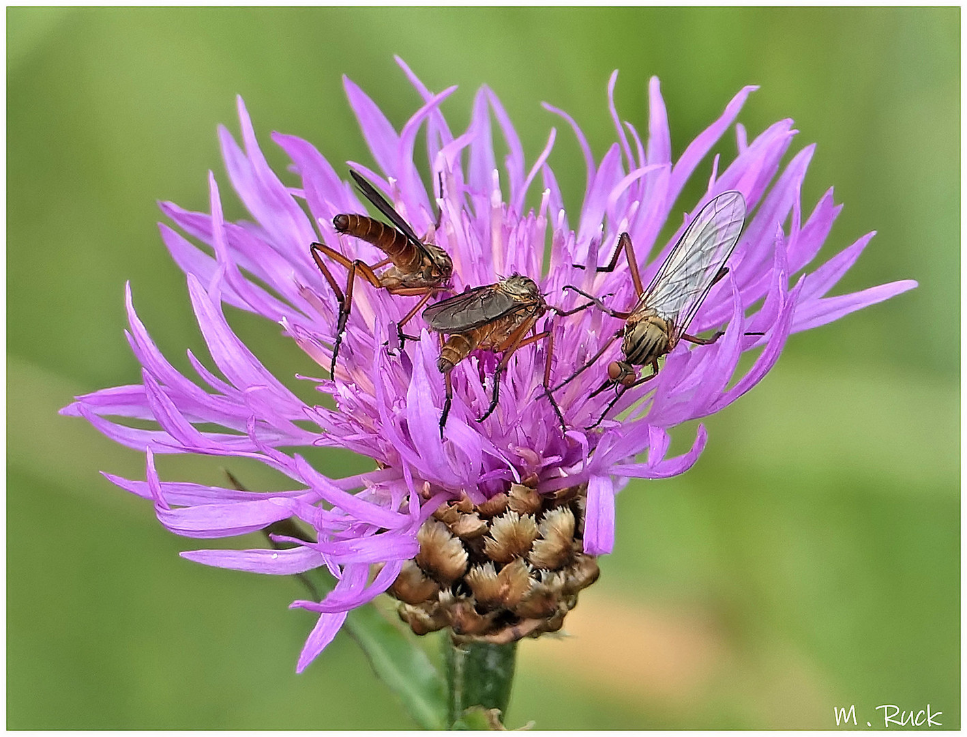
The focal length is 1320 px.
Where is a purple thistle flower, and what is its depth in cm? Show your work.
Location: (410, 381)
Endpoints: (114, 439), (869, 236)
Apparent size = sqrt((869 - 114)^2 + (439 - 236)^2) = 782 px
True size: about 4.0 cm
Distance from the camera = focal length * true size / apparent size = 1320 * 4.0 / 782 = 6.8 cm
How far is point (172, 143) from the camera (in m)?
0.10
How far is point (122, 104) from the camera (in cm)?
10.0
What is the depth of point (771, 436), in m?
0.09
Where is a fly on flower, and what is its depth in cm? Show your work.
Location: (669, 294)
Endpoints: (592, 426), (740, 194)
Apparent size = sqrt((740 - 592)^2 + (426 - 194)^2) = 275 px
True size: about 1.4 cm
Distance from the camera = focal length * true size / apparent size = 1320 * 1.4 / 275 = 6.7 cm
